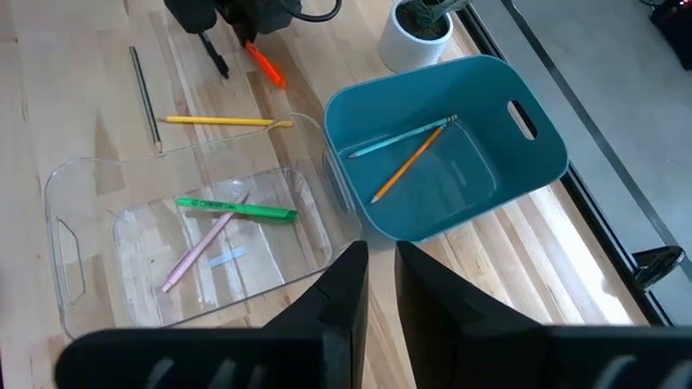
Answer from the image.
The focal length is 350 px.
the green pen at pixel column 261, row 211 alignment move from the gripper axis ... Left by 4.9 in, then down by 4.4 in
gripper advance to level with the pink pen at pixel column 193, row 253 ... 10.1 in
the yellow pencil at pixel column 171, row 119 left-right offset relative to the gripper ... Left by 9.8 in
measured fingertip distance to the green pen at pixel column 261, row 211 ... 13.5 in
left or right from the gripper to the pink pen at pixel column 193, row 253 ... Left
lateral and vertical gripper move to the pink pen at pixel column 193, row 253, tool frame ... Left by 7.7 in, then down by 5.8 in
